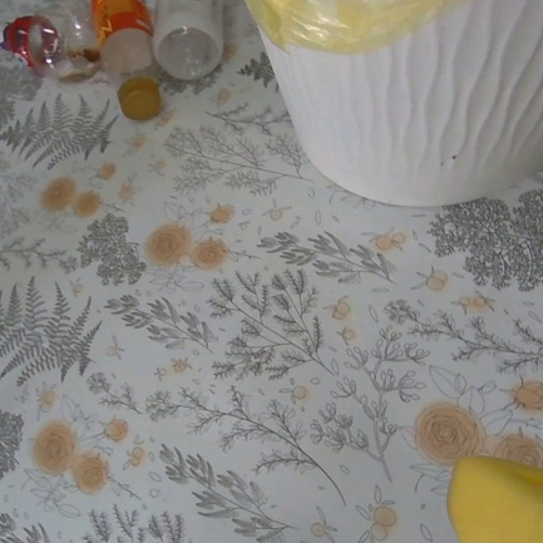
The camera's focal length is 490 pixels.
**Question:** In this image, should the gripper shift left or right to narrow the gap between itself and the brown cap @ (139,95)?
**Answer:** Left.

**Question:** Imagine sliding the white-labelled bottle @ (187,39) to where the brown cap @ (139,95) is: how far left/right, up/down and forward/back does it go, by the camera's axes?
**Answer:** 4.6 cm left, 4.4 cm down, 2.0 cm forward.

